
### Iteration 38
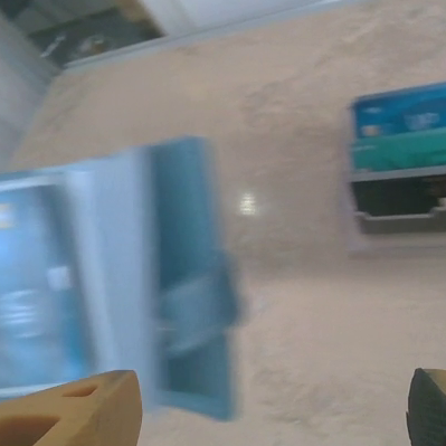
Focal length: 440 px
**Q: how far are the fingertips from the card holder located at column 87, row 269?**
124 millimeters


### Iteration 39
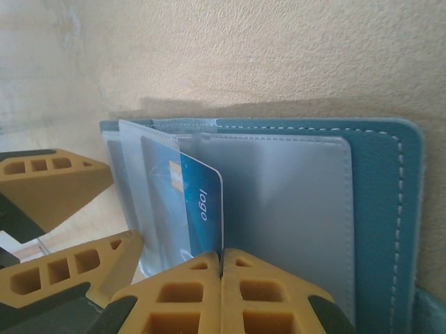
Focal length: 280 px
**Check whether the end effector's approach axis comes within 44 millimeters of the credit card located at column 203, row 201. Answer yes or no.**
yes

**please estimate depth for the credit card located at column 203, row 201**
97 millimeters


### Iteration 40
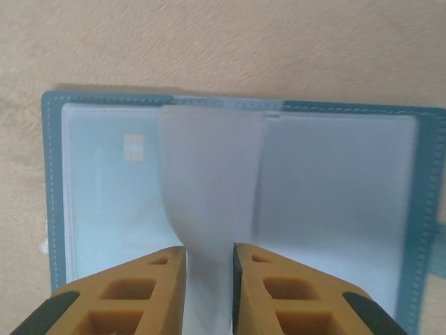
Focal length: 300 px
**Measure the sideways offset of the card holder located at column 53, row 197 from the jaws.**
left 73 millimeters

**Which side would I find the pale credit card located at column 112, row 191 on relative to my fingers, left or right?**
left

